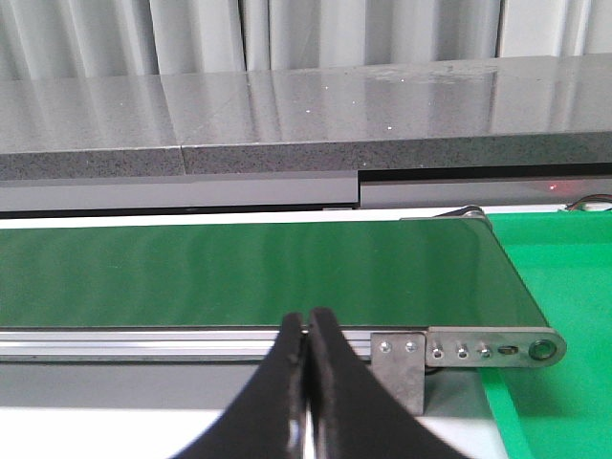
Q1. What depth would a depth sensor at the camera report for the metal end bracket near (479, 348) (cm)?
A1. 28.6 cm

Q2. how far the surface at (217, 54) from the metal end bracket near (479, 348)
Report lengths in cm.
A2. 106.7 cm

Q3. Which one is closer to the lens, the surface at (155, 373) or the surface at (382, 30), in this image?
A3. the surface at (155, 373)

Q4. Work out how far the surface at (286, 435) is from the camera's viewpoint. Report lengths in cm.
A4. 6.6 cm

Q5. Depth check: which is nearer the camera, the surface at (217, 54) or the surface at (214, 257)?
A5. the surface at (214, 257)

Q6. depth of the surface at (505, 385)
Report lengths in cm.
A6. 29.8 cm

